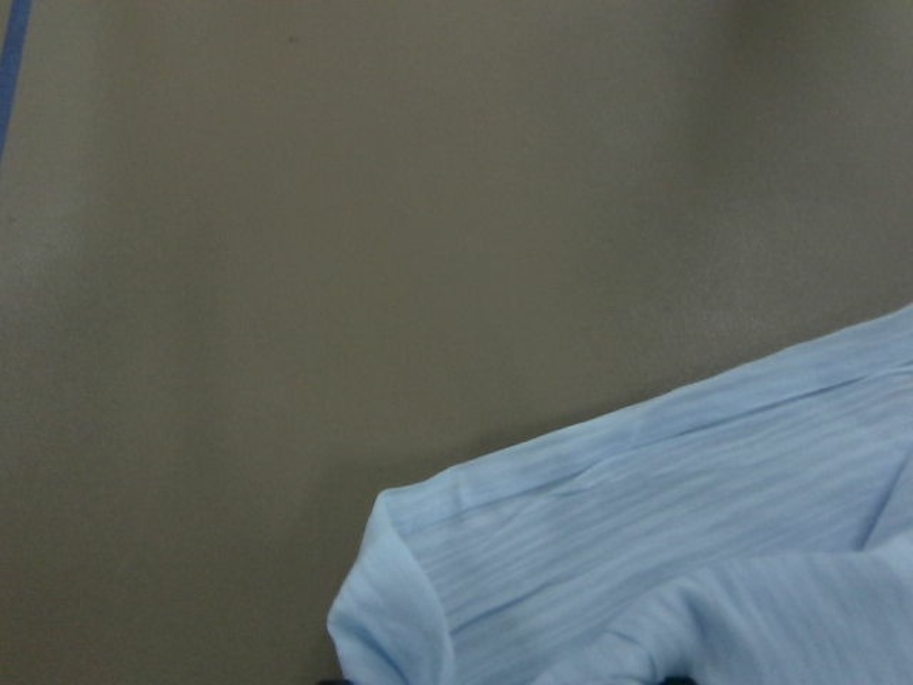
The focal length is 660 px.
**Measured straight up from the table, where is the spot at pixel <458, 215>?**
0.0 inches

